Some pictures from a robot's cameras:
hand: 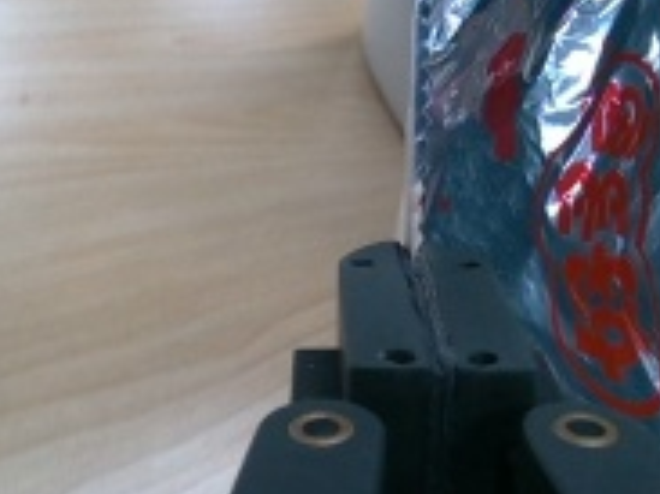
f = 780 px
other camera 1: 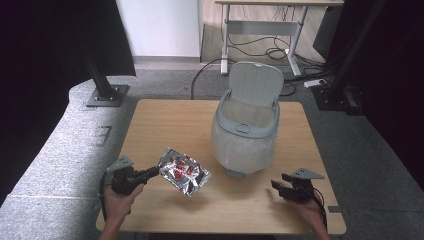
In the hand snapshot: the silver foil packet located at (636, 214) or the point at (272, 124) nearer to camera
Looks like the silver foil packet located at (636, 214).
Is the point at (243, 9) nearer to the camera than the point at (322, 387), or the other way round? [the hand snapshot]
The point at (322, 387) is closer to the camera.
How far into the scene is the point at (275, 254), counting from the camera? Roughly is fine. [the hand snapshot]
It's about 12 in away.
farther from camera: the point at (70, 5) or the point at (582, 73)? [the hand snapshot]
The point at (70, 5).
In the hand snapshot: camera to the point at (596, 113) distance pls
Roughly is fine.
6 in.
